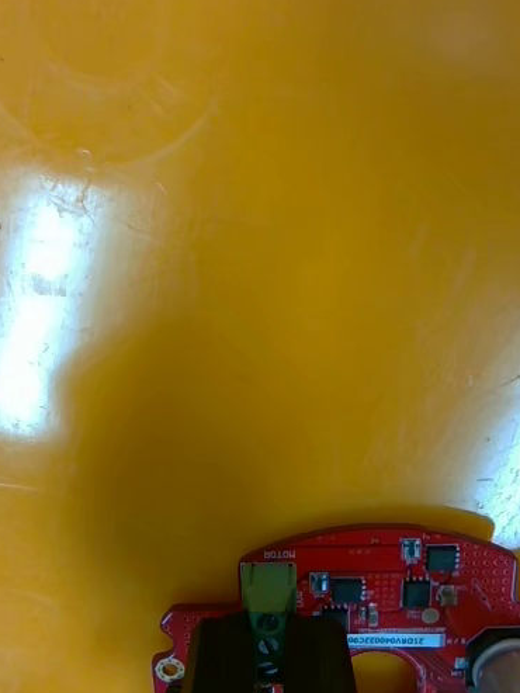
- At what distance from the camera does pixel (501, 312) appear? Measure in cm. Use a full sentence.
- From the lens, pixel (501, 312) is about 9.0 centimetres away.
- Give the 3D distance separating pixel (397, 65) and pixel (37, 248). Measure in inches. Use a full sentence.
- The 3D distance between pixel (397, 65) and pixel (37, 248) comes to 2.3 inches.
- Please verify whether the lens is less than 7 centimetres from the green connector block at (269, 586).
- nope
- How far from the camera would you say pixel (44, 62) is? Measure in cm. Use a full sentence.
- Pixel (44, 62) is at a depth of 7.6 centimetres.
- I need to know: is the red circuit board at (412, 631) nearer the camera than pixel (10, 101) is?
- nope
